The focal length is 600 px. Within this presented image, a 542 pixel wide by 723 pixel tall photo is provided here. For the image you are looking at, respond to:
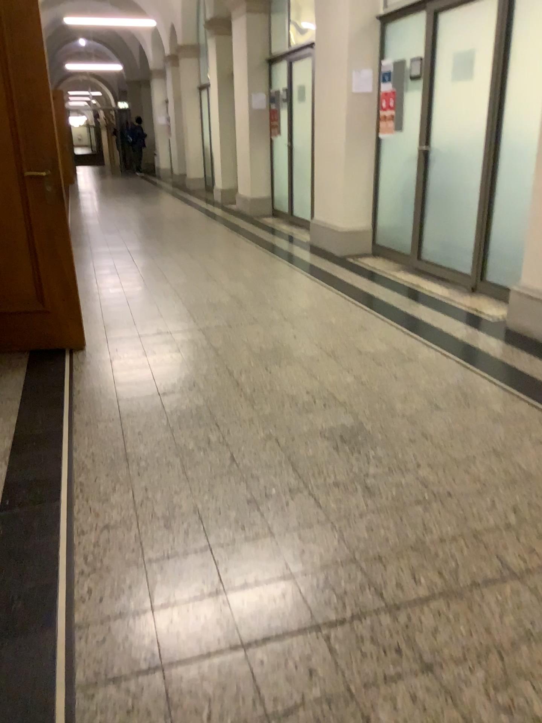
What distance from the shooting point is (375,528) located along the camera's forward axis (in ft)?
6.38

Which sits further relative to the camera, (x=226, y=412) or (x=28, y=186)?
(x=28, y=186)

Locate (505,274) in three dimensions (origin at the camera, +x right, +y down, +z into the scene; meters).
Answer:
(1.78, -0.60, 4.53)

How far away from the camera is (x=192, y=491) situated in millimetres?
2156

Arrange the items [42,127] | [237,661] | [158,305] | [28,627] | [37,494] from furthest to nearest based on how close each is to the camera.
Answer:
[158,305], [42,127], [37,494], [28,627], [237,661]

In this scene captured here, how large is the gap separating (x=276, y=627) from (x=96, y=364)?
219cm

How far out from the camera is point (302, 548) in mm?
1854

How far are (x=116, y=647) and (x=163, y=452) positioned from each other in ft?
3.27

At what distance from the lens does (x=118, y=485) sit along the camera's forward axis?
2199 mm

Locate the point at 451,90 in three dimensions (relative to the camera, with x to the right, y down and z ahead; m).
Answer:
(1.48, -2.15, 4.88)

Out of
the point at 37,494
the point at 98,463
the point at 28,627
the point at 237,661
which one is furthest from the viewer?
the point at 98,463

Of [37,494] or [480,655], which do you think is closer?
[480,655]

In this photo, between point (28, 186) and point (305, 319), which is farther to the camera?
point (305, 319)

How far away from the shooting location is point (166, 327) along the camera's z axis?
13.1 ft

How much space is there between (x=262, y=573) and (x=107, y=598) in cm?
44

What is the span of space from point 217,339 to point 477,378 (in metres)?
1.57

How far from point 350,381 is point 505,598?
5.19ft

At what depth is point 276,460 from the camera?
7.75 ft

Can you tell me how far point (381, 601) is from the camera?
1634 millimetres

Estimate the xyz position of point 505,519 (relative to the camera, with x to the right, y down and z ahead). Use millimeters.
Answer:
(778, 549, 1977)

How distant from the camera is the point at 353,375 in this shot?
3.19 meters

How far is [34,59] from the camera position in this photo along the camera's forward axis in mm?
3100

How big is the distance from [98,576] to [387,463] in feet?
3.75
